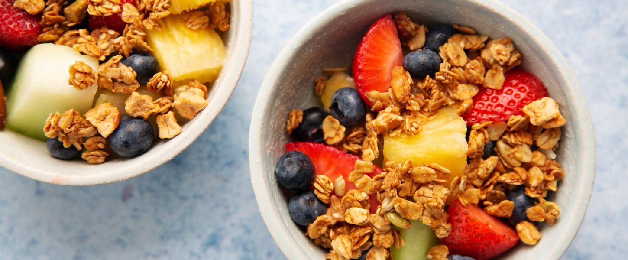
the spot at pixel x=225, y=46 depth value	26.8 centimeters
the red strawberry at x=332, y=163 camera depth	25.9 centimeters
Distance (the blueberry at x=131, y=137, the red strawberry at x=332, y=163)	6.5 centimeters
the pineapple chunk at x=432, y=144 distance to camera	24.8 centimeters
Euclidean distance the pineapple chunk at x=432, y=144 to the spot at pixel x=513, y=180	3.0 centimeters
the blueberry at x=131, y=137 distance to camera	25.2 centimeters
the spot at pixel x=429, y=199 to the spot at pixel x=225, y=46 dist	8.5 centimeters
